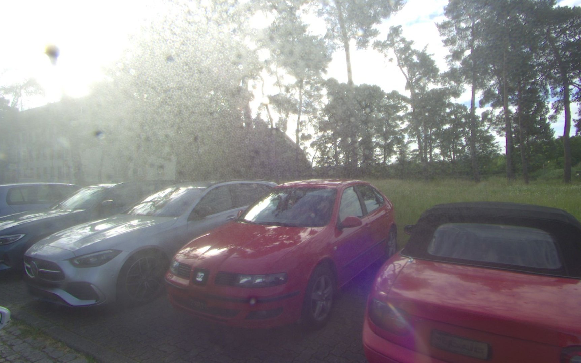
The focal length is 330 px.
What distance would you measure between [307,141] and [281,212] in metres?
51.8

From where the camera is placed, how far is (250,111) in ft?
43.7

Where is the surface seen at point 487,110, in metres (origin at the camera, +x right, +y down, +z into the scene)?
(27.61, -9.53, 45.27)

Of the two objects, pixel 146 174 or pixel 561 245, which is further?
pixel 146 174

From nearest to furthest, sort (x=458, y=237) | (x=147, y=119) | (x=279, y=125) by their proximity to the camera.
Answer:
(x=458, y=237) → (x=147, y=119) → (x=279, y=125)

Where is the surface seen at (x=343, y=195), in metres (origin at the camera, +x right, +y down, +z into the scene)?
(0.71, 0.18, 4.34)

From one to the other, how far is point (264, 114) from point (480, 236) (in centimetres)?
1088

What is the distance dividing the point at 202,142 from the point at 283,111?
3650mm

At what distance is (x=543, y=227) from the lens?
7.72ft

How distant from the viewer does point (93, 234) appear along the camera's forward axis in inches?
164

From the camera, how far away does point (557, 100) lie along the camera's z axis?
33313mm

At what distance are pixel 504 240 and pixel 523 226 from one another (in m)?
1.02

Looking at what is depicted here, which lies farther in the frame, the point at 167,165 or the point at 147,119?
the point at 167,165

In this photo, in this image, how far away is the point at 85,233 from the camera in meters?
4.21

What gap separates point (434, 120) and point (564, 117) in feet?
60.7

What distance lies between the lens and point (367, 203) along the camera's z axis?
4.73m

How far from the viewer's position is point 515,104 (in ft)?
149

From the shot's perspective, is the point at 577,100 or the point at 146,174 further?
the point at 146,174

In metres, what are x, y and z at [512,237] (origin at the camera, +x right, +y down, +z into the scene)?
(2.23, 0.54, 3.24)

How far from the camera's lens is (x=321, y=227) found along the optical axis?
12.3 ft

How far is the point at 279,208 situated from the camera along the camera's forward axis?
210 inches

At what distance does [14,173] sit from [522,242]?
93.6 meters

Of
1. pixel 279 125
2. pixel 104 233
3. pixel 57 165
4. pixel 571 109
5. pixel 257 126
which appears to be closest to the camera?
pixel 104 233
